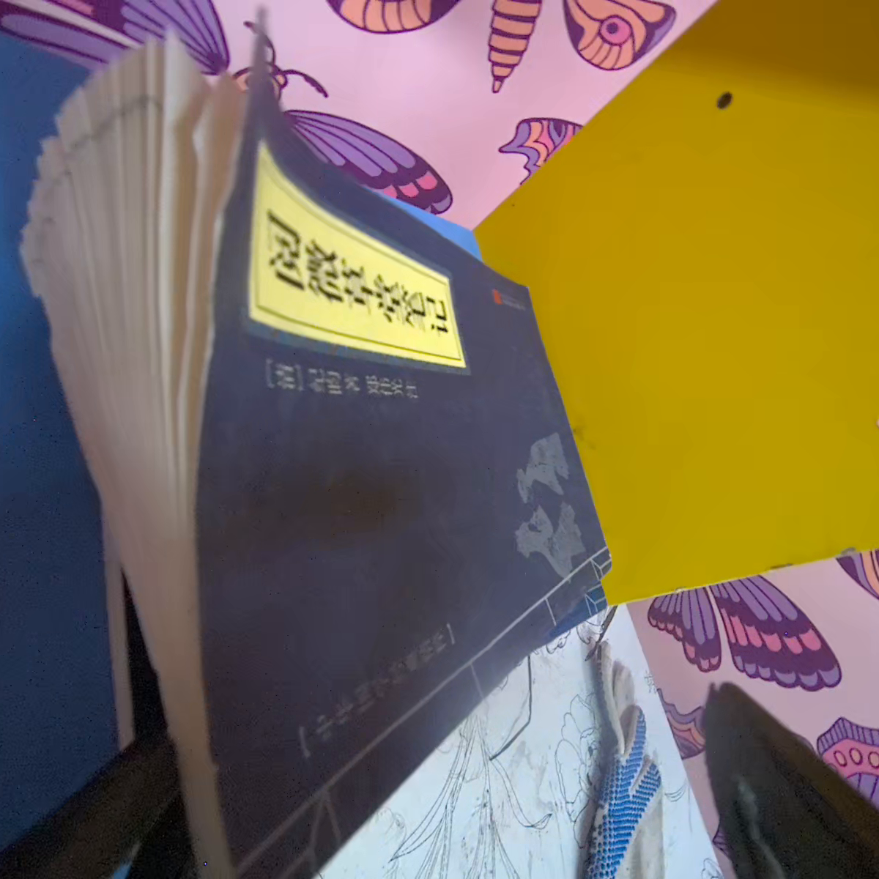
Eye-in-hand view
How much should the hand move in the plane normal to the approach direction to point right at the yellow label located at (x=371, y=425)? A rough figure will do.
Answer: 2 cm to the left, 3 cm up
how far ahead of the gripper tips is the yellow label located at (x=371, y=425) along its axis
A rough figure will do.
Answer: Around 5 cm
